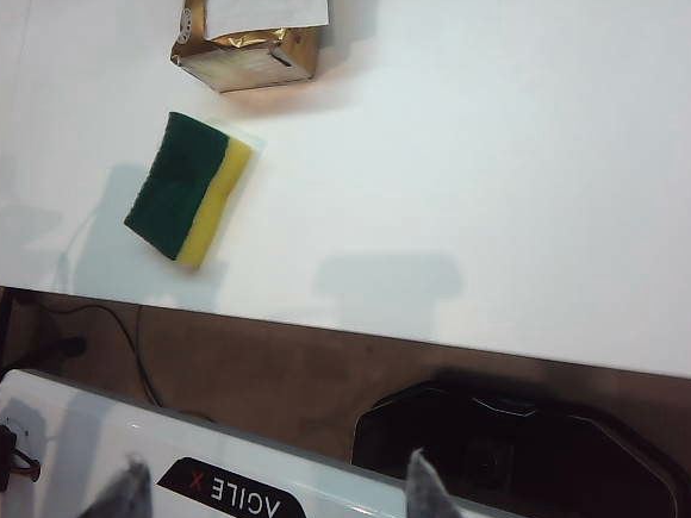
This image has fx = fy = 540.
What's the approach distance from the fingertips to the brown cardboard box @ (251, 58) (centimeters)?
32.6
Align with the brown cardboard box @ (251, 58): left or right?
left
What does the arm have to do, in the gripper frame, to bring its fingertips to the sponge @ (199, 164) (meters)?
0.097 left; 0.074 down; 0.317 forward
